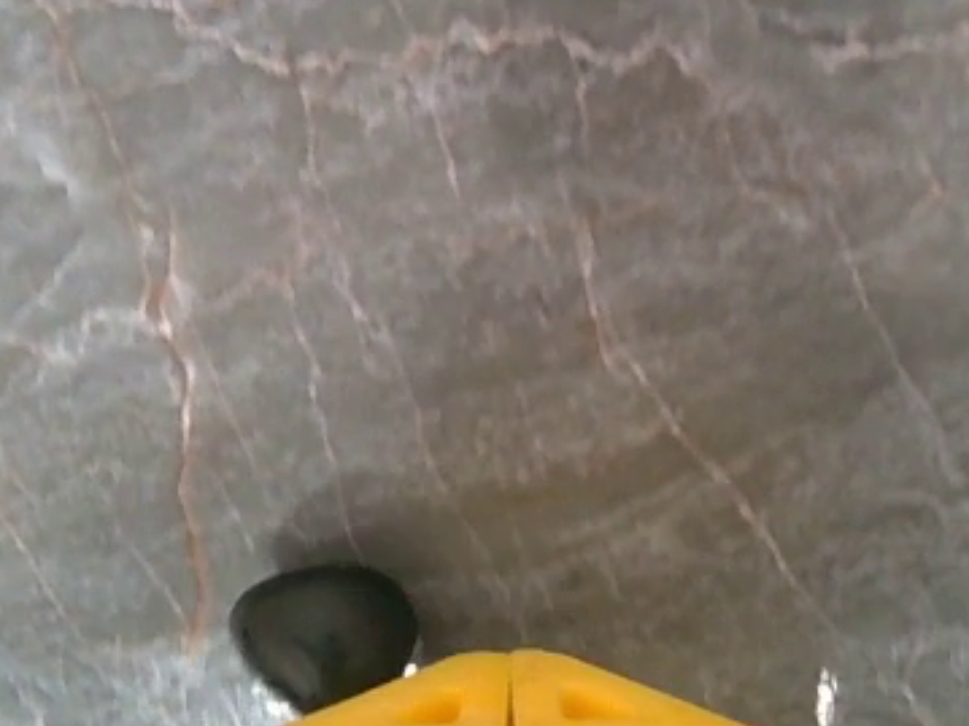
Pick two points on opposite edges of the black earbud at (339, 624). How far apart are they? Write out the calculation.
True span ≈ 1.6 cm
Edge pixels: (245, 662), (409, 598)
Span in the image = √((409 - 245)² + (662 - 598)²) = 176 px
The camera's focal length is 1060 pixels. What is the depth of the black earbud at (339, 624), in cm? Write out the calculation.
Depth = focal length · true span / span in the image = 1060 · 1.6 / 176 = 9.6 cm
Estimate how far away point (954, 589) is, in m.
0.089
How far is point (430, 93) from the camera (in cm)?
8.6
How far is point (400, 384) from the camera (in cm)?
9.3
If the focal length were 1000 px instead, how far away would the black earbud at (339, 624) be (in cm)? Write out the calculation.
Depth = focal length · true span / span in the image = 1000 · 1.6 / 176 = 9.1 cm
